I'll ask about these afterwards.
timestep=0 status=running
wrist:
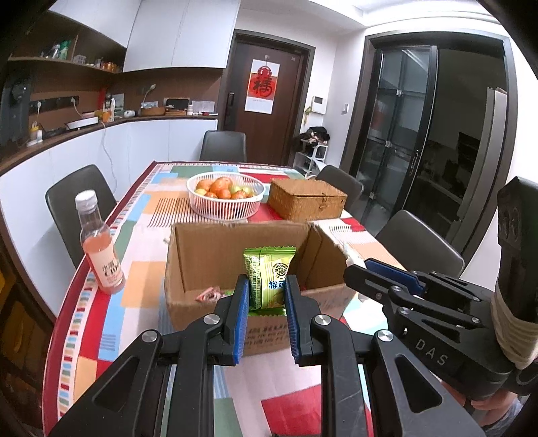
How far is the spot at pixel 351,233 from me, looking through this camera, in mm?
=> 665 mm.
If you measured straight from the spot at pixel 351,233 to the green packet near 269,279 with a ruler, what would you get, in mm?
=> 620 mm.
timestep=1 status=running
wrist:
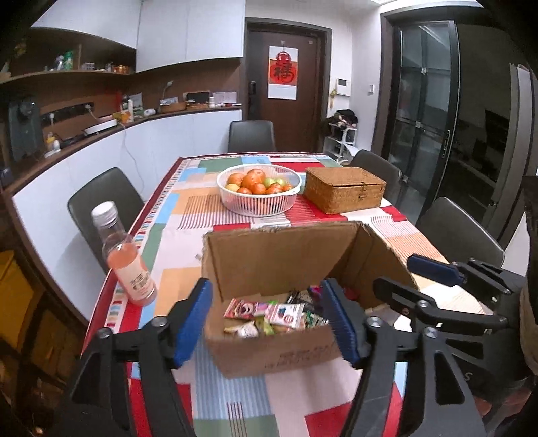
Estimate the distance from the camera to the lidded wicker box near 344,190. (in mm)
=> 559 mm.
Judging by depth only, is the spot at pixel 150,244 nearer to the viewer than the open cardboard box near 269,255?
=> No.
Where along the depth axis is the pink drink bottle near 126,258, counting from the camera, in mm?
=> 265 mm.
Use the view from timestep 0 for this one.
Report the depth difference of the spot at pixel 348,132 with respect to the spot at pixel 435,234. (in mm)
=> 1245 mm.
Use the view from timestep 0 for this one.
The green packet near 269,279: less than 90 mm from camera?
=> No.
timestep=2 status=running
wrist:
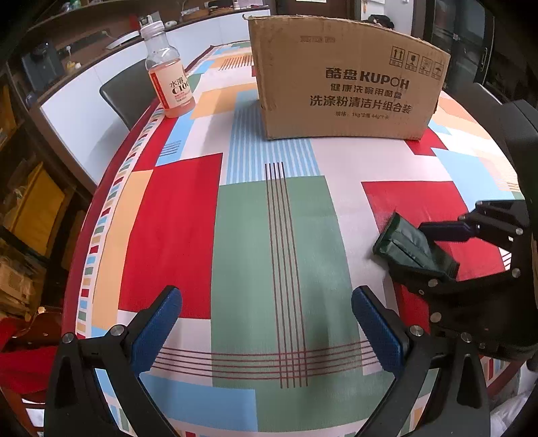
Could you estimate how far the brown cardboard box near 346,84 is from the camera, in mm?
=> 165 mm.
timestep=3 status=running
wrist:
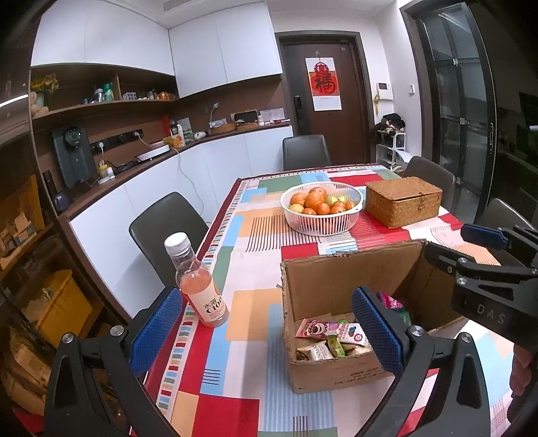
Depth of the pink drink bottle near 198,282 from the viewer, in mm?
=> 320 mm.
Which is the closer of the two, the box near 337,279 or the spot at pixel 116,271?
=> The box near 337,279.
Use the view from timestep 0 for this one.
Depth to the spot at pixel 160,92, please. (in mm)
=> 1588 mm.
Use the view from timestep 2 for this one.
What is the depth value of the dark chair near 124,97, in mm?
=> 515 mm.
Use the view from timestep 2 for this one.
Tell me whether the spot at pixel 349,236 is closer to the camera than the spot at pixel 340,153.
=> Yes.
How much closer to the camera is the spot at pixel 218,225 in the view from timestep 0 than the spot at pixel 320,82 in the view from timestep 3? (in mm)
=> 1556 mm.
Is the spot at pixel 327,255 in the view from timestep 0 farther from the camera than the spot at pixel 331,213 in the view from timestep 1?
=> No.
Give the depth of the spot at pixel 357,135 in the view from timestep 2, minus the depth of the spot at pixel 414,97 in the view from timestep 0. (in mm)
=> -850 mm.
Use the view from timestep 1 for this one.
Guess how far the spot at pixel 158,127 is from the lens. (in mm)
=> 1588 mm.
